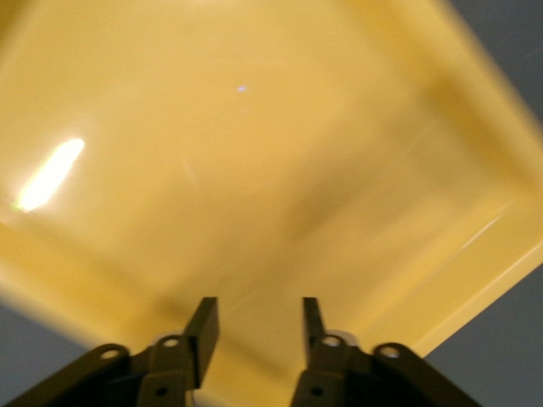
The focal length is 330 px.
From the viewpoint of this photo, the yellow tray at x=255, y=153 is 7.8 inches away.
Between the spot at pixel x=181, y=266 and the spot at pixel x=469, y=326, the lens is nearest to the spot at pixel x=181, y=266.
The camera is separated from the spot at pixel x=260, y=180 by 8.0 inches.
